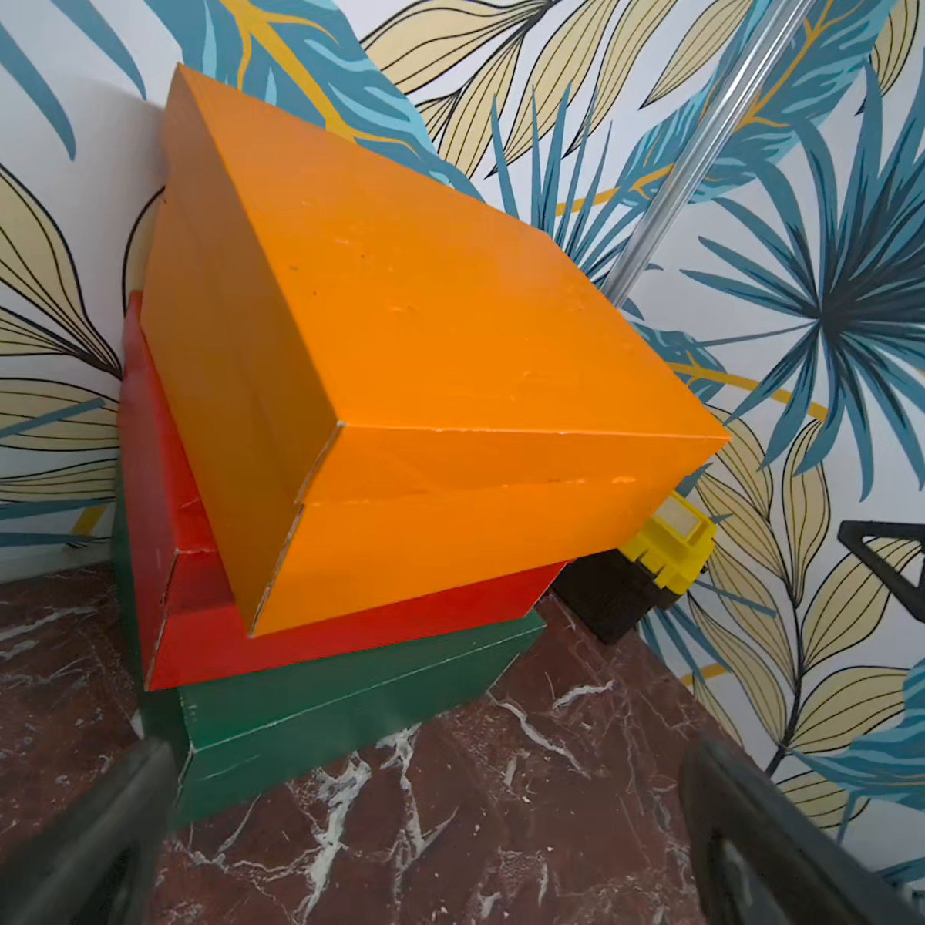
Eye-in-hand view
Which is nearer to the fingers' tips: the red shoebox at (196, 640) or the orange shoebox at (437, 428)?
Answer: My pick is the orange shoebox.
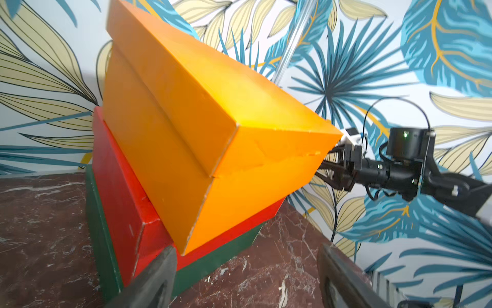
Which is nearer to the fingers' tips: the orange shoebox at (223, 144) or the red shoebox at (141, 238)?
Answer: My pick is the orange shoebox.
